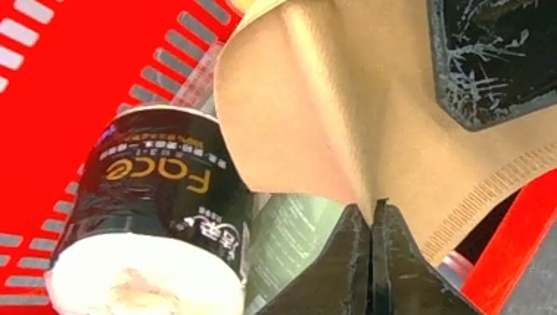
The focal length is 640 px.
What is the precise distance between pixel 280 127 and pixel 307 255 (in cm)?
22.9

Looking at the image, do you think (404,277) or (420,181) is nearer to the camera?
(404,277)

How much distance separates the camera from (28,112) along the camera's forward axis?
406mm

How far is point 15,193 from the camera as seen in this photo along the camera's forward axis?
0.428 m

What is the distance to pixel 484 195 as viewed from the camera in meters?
0.147

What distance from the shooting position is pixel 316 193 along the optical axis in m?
0.160

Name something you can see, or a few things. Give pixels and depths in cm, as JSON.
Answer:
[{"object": "brown paper coffee filter", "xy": [351, 84], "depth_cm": 13.5}]

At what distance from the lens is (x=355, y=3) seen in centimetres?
13.1

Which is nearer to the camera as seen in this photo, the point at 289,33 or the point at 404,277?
the point at 404,277

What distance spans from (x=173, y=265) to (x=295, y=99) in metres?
0.200

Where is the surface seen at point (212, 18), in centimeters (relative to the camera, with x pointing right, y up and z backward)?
(-4.5, 10.1, -46.8)

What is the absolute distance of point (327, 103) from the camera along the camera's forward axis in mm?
136

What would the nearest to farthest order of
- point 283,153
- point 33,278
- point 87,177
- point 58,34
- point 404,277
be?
point 404,277 < point 283,153 < point 87,177 < point 58,34 < point 33,278

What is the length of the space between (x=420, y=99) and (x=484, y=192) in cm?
2.9

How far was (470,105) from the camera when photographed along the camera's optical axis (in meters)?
0.128

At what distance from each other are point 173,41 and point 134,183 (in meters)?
0.145

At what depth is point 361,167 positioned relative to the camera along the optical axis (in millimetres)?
140

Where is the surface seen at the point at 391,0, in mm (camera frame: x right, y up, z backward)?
(24, 33, -130)
